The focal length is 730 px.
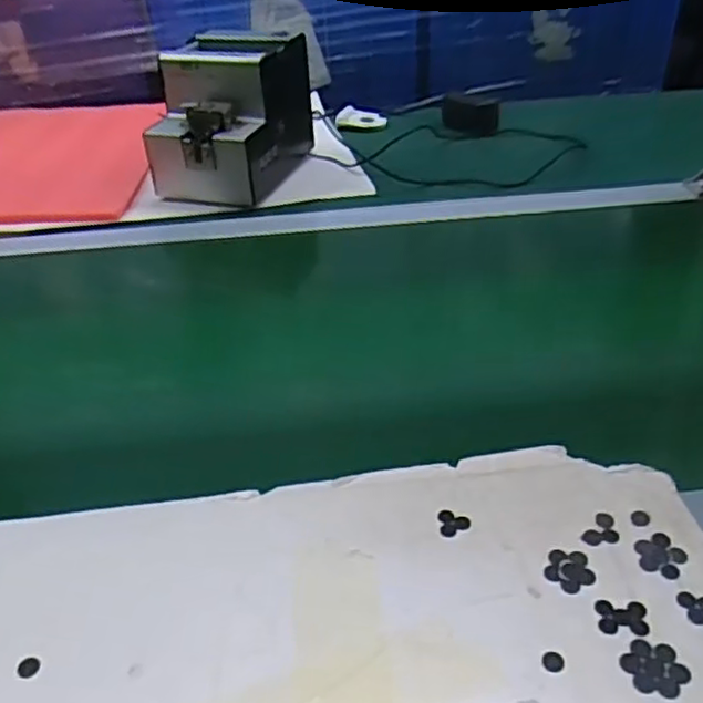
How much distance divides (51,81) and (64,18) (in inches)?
3.76

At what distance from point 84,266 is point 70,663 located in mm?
1009

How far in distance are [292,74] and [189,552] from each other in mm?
613

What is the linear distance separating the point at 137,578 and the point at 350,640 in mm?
124

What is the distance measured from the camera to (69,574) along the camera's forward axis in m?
0.403

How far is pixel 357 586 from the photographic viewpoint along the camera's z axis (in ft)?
1.281

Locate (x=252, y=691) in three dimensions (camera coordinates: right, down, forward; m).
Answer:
(-0.047, 0.161, 0.346)

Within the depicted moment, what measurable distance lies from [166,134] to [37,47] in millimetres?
443

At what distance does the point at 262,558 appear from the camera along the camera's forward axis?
1.338 ft

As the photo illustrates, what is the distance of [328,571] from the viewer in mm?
398

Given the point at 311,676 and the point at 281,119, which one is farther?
the point at 281,119

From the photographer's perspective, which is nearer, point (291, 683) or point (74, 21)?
point (291, 683)

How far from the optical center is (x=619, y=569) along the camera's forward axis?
39.8cm

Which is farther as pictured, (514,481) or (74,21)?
(74,21)

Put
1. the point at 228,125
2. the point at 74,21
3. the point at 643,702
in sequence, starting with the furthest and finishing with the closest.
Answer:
the point at 74,21
the point at 228,125
the point at 643,702

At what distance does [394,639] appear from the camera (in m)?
0.363

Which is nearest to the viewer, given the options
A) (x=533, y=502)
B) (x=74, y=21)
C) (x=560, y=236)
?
(x=533, y=502)

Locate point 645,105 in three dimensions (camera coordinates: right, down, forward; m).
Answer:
(0.393, -0.328, 0.978)

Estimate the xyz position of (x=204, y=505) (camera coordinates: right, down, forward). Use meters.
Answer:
(-0.088, 0.092, 0.439)

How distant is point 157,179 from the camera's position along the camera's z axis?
825mm

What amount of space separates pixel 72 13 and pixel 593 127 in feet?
2.496

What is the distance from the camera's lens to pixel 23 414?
3.488ft

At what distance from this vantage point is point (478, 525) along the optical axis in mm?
425
